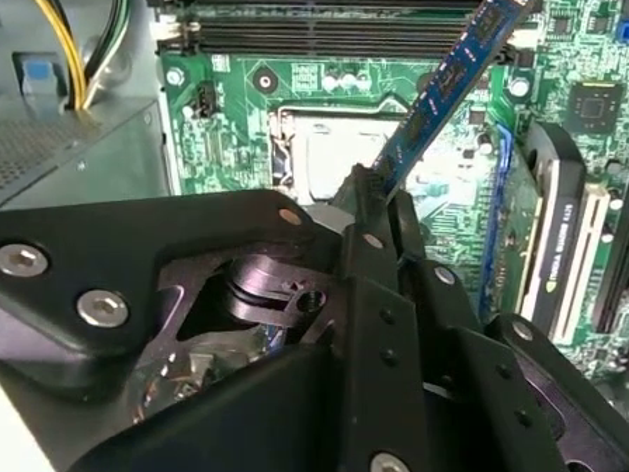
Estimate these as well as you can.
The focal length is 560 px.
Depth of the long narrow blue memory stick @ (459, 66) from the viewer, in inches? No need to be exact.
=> 6 in.
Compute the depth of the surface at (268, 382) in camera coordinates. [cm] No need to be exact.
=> 8 cm.
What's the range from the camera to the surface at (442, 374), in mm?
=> 103 mm.
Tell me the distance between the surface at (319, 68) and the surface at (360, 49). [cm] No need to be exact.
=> 2 cm.
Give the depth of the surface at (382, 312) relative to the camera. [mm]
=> 97 mm.
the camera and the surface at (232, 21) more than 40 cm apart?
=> No.
